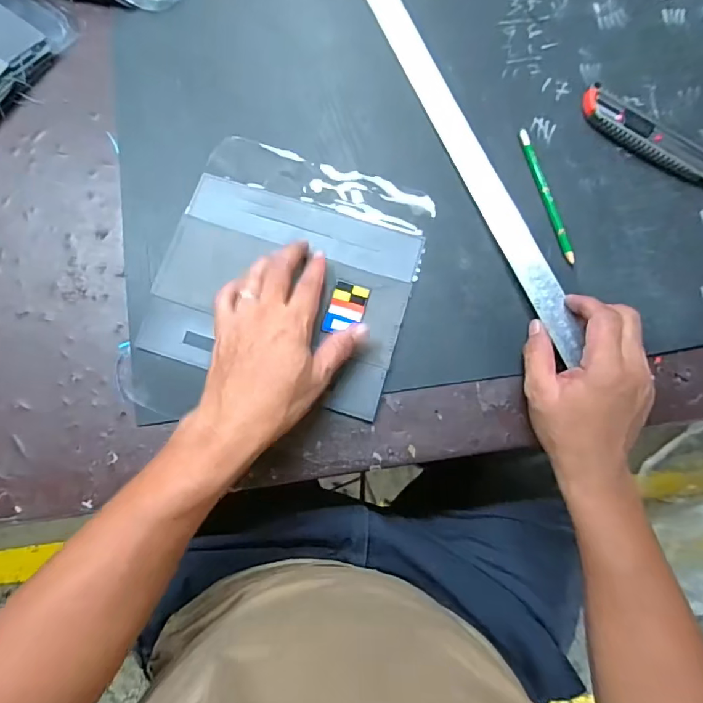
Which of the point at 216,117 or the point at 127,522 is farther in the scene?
the point at 216,117

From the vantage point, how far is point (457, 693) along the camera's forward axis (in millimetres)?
308

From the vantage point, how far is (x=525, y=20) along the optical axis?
1.586 feet

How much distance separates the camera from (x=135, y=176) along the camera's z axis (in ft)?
1.443

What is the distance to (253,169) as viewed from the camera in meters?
0.447

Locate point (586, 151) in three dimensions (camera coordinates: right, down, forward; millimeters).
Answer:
(225, -193, 464)

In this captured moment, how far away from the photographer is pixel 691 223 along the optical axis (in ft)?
1.514

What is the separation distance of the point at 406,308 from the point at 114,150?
12.56 inches

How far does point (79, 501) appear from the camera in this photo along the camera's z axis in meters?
0.405

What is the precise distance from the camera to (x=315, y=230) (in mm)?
437

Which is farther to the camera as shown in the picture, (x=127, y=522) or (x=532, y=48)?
(x=532, y=48)

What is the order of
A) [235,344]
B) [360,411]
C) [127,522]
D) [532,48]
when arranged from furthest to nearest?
[532,48], [360,411], [235,344], [127,522]

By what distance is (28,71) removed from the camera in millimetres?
440

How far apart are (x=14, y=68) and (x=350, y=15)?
33.1 cm

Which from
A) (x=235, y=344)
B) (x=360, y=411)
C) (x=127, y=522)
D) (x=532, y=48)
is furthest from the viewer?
(x=532, y=48)

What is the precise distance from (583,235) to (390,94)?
0.228 metres

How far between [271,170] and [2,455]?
347 millimetres

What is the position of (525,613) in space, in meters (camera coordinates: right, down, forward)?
(0.167, 0.252, 0.485)

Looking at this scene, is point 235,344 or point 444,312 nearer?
point 235,344

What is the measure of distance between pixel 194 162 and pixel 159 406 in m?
0.230

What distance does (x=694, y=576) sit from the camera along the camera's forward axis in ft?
3.699

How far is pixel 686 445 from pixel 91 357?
1.357m

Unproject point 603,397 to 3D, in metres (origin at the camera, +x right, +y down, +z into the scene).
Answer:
(0.187, 0.033, 0.369)
